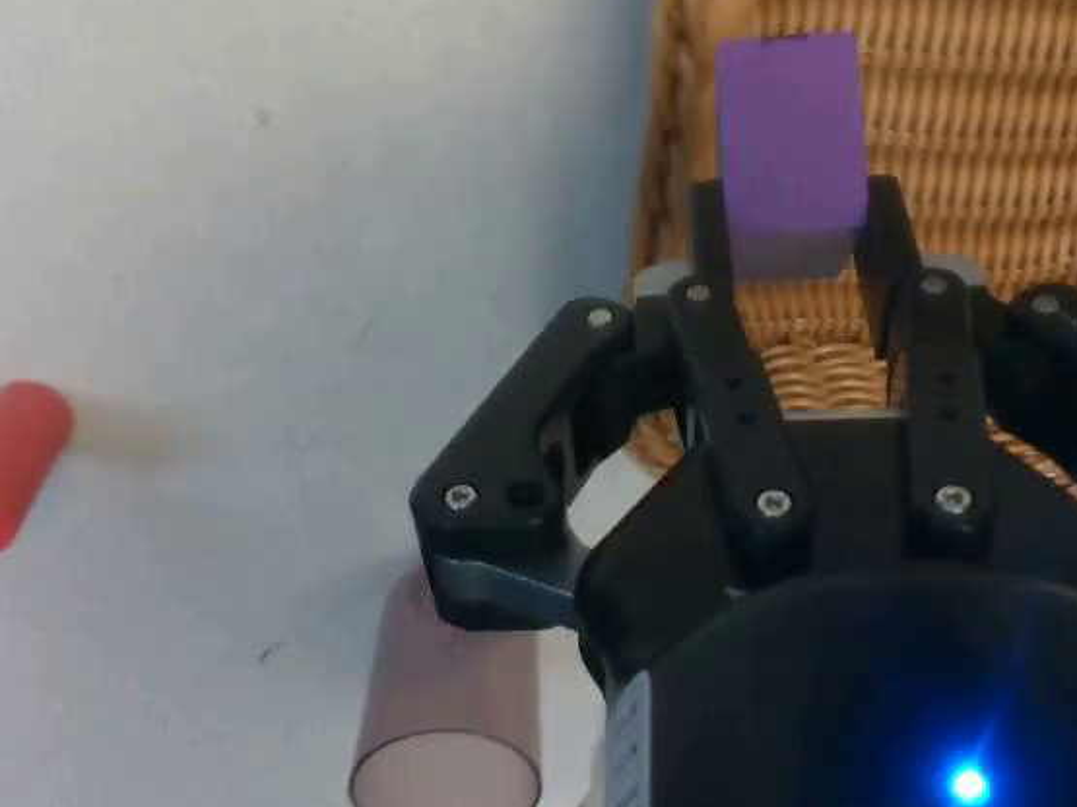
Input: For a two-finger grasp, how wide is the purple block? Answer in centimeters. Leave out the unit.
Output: 2.6
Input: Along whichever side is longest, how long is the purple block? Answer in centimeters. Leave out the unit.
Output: 4.4
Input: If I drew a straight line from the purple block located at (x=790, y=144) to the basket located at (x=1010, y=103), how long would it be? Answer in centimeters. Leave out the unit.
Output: 19.6
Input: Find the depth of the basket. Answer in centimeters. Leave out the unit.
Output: 37.8
